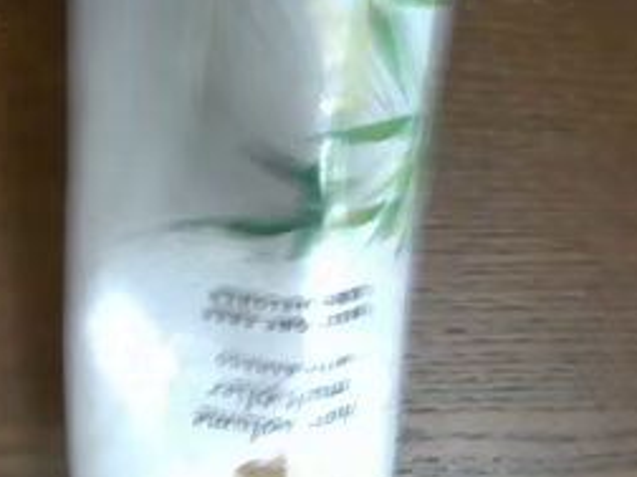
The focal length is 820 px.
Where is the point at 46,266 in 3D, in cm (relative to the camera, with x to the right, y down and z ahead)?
(-4.9, 0.5, 14.4)

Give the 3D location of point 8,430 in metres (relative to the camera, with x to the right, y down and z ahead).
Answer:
(-0.060, 0.037, 0.152)

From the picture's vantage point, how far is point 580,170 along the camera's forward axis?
0.179m

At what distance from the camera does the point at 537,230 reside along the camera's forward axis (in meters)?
0.180

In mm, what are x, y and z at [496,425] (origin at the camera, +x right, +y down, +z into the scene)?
(41, 44, 195)

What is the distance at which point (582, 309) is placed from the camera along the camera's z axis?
19.2 centimetres

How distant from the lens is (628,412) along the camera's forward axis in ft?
0.687

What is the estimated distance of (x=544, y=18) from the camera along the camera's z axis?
16.3 centimetres

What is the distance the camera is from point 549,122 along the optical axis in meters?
0.172

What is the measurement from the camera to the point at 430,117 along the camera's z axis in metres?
0.162

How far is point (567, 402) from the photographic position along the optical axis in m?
0.201

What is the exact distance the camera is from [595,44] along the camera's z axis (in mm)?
170
